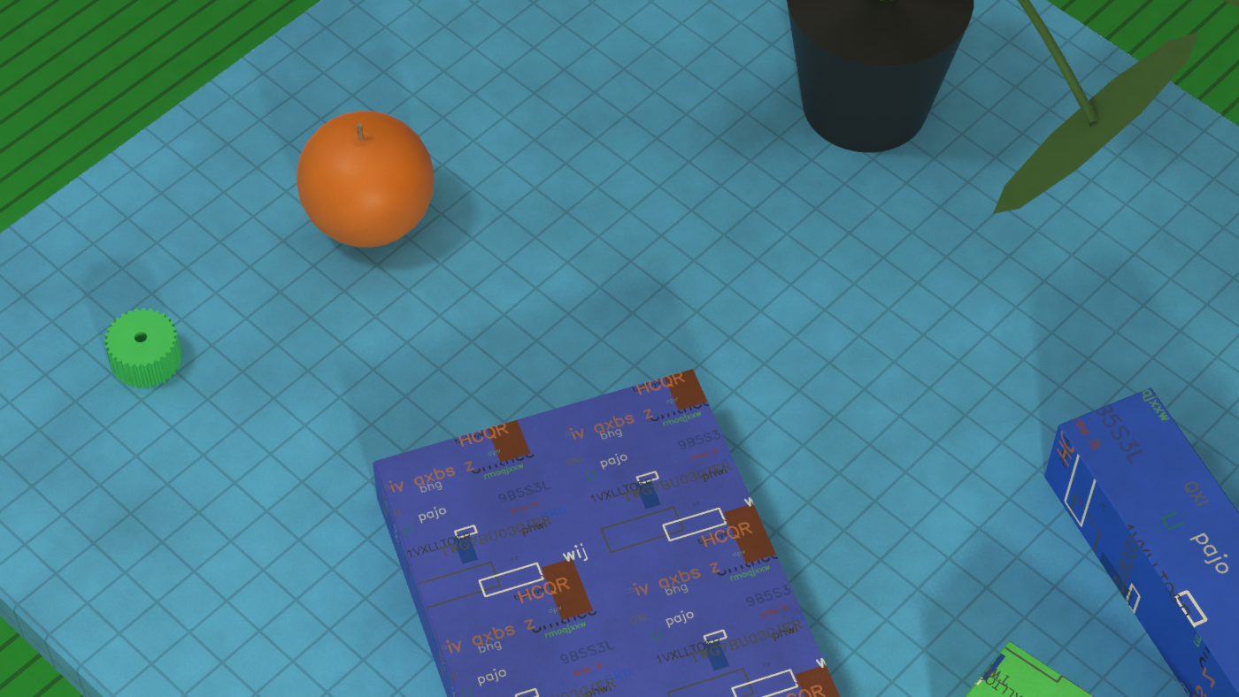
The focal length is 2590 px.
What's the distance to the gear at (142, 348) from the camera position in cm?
119.5 cm.
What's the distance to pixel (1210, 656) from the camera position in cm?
108.3 cm.
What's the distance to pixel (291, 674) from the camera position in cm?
112.0 cm.
